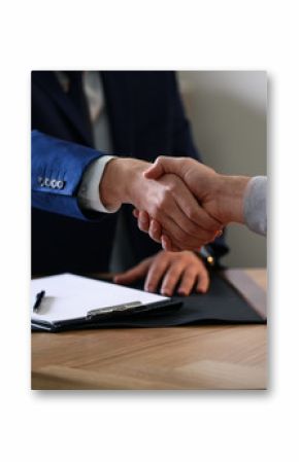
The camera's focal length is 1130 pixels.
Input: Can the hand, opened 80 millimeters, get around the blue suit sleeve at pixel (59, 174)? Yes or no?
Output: no
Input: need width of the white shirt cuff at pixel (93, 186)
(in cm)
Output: approx. 8.5 centimeters
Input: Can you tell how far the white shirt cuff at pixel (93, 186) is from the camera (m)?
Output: approx. 1.848 meters
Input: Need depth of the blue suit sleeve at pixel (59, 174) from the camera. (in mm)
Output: approx. 1835 millimeters
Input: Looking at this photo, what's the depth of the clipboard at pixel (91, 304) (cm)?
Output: approx. 180.2 centimeters
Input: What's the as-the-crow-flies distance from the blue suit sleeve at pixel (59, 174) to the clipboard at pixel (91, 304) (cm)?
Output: approx. 21.9 centimeters
